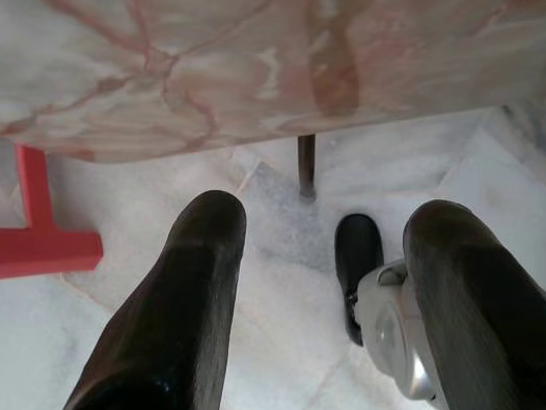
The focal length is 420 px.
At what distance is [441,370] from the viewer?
0.086m

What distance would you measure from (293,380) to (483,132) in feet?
1.585

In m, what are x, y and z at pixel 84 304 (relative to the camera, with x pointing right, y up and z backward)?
(-0.311, -0.165, -0.709)

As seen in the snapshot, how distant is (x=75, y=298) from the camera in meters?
0.712

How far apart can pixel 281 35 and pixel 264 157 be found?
18.92 inches

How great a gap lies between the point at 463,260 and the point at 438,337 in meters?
0.021

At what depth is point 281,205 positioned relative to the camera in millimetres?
661

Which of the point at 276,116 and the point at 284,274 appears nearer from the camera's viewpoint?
the point at 276,116

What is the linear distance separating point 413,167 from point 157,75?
502 mm

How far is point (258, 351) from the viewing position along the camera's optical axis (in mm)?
667

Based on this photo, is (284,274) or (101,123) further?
(284,274)

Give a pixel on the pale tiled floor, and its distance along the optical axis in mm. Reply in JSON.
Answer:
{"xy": [22, 338], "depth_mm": 728}

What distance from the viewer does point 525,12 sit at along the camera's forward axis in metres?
0.187

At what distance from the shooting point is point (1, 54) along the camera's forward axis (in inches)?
6.80

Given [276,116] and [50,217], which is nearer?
[276,116]

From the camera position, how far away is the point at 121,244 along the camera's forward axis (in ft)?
2.296

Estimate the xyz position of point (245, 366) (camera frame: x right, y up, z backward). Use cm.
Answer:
(-4.4, -25.7, -67.0)

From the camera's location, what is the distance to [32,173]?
592mm
